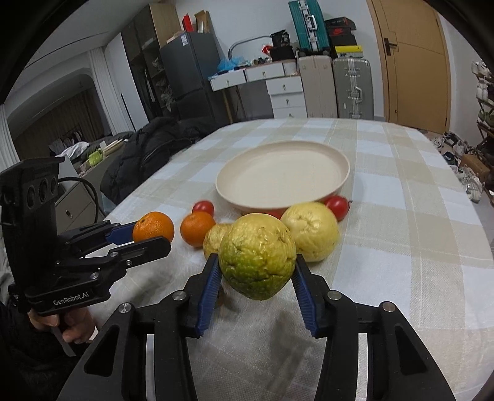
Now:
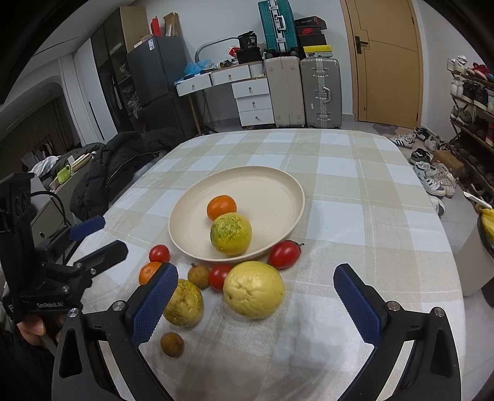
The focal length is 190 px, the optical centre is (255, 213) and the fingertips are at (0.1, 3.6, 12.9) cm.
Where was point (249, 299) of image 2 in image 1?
[309, 231]
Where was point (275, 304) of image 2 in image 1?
[333, 241]
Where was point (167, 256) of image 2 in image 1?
[212, 211]
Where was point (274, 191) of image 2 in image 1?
[319, 161]
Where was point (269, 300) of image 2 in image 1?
[328, 233]
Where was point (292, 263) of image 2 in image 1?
[341, 217]
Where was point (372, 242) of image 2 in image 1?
[412, 208]
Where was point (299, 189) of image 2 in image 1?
[343, 158]
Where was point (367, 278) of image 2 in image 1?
[411, 236]
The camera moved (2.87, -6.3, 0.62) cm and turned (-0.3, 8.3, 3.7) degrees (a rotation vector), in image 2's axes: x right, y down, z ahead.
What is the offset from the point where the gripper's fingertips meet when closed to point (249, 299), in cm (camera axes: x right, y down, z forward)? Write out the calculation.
In image 1: (309, 231)
Lens distortion: too large to triangulate
Depth by eye ~ 15.3 cm
Right of the camera ~ -0.6 cm
Down from the camera ~ 7.5 cm
Offset = (right, down, depth) - fingertips = (-0.6, 7.5, 15.3) - (0.1, 3.6, 12.9) = (-0.7, 3.9, 2.4) cm
Would closing now pinch that exact spot? no
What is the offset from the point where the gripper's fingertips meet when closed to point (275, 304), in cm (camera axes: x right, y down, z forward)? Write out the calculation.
In image 1: (333, 241)
Lens distortion: too large to triangulate
Depth by eye ~ 16.2 cm
Right of the camera ~ 1.8 cm
Down from the camera ~ 8.5 cm
Offset = (right, down, depth) - fingertips = (1.8, 8.5, 16.2) - (0.1, 3.6, 12.9) = (1.7, 4.9, 3.3) cm
Would closing now pinch that exact spot? no
